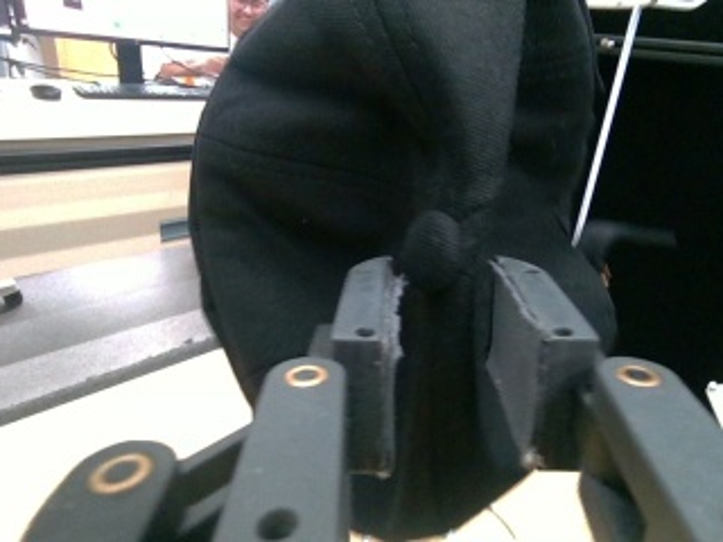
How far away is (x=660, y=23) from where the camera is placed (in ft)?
3.234

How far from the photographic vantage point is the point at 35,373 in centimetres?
144.7

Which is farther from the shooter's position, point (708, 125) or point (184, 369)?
point (708, 125)

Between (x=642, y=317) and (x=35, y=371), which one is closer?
(x=642, y=317)

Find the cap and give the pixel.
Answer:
(367,147)

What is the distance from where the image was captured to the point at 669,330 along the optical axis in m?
1.099

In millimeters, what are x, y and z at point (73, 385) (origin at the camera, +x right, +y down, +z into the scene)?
(-805, 320, 1423)

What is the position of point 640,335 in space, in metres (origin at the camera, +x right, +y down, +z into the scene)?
(0.682, 0.157, 1.150)

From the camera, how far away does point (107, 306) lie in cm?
180.4

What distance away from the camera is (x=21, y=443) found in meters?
0.462

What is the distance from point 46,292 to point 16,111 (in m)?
0.857

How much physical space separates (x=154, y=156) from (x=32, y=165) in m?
0.259

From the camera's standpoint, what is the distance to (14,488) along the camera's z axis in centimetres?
41.8

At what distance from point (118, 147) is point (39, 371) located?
0.748 meters

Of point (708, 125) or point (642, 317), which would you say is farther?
point (642, 317)

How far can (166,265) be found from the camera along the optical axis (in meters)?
2.138

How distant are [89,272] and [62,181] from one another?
832mm

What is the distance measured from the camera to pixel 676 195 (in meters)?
1.036
